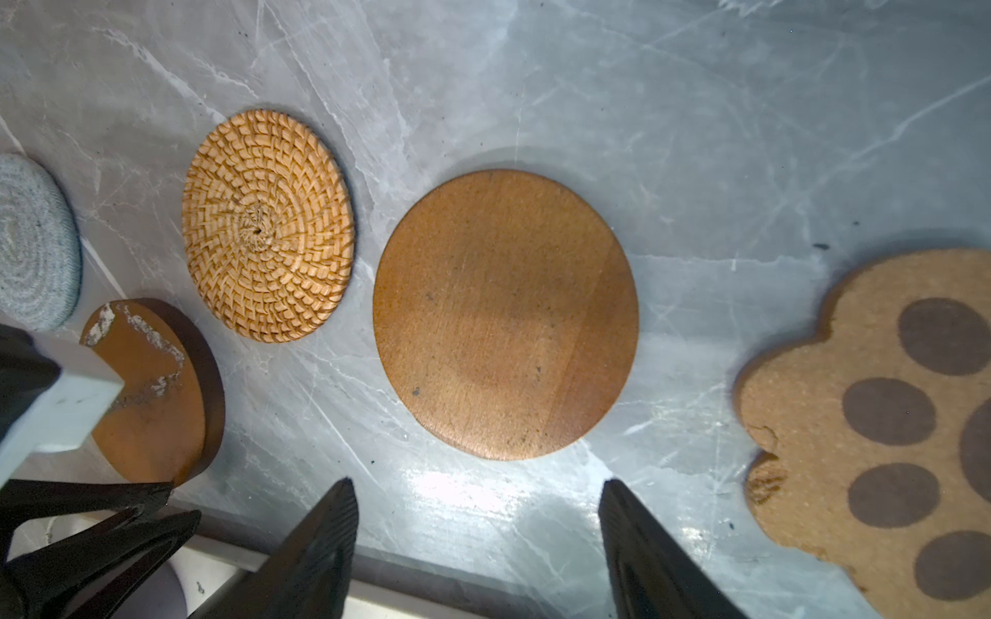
| 3D distance between the glossy brown coaster at x=507, y=325 and the paw coaster at x=865, y=407 | 4.8 inches. |
| estimated depth of the paw coaster at x=865, y=407 | 4.5 inches. |
| the glossy brown coaster at x=507, y=325 width | 4.3 inches. |
| camera range to the rattan coaster at x=266, y=205 | 6.8 inches. |
